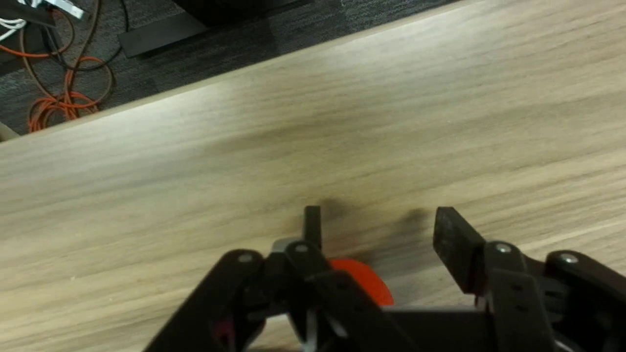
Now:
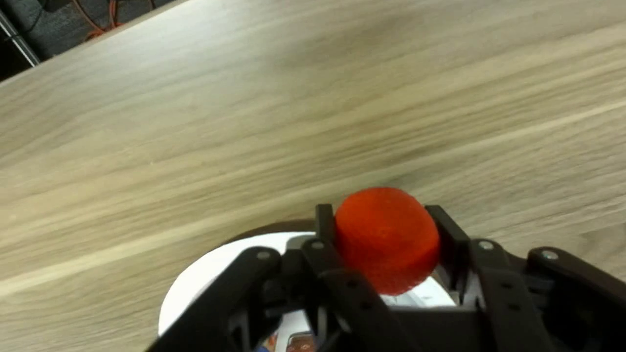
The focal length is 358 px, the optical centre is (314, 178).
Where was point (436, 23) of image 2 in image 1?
[399, 148]
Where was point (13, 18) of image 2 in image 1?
out of view
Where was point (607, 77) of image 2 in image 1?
[560, 208]
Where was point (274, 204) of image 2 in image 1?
hidden
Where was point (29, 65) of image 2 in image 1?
out of view
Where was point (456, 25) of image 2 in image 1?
[418, 151]
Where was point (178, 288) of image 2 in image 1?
out of view
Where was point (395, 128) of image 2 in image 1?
[358, 248]
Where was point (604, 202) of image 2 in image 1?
hidden
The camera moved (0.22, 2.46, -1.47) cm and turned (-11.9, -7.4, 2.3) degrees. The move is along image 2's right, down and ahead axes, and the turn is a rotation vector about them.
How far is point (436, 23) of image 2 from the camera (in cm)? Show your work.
In image 1: (399, 148)
Lens distortion: small
Without the rotation = (399, 148) rotated by (11.9, 7.4, -2.3) degrees = (452, 63)
Parallax in y = 63 - 23 = 40 px
Pixels from centre = 63 - 178 = -115 px
Depth = (focal length * move down - pixels from centre * move ahead) / parallax = (358 * 2.46 - (-115) * (-1.47)) / 40 = (880.68 - 169.05) / 40 = 711.63 / 40 = 17.8 cm
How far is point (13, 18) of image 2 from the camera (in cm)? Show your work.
In image 1: out of view, so can't triangulate
Depth: about 123.1 cm
